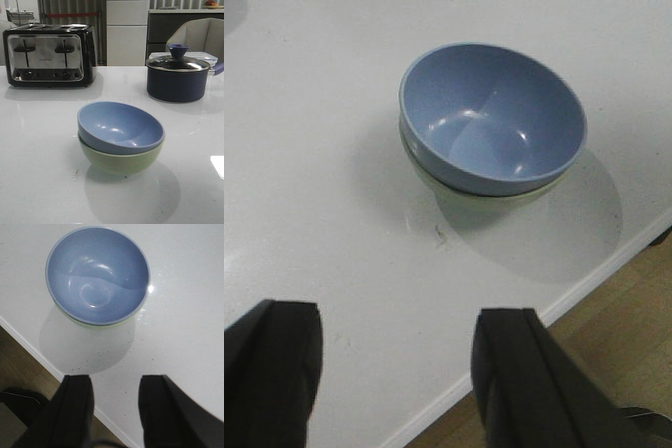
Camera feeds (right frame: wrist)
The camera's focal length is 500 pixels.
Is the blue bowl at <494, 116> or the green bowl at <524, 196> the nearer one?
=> The green bowl.
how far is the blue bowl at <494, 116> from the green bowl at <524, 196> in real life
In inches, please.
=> Around 4.1 in.
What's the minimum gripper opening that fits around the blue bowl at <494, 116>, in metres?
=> Around 0.132 m.
